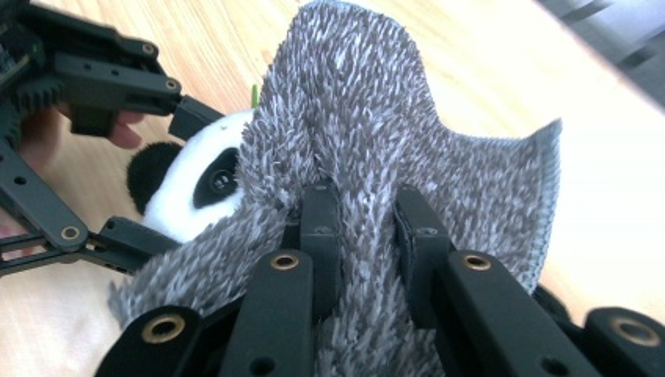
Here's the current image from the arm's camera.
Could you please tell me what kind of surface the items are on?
A light wood-grain surface
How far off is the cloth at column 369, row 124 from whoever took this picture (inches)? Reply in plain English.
Looks like 3.8 inches.
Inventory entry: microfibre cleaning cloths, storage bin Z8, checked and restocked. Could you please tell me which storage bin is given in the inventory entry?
Bin Z8
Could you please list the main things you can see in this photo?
Grey cloth, panda plush toy, black grippers, part of a hand
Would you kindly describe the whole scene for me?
A black gripper in the foreground is pinching a fuzzy grey cloth. The cloth partly covers a black and white panda plush toy, and another black gripper is at the left with a person's fingers visible behind it. Everything is over a light wood-grain surface.
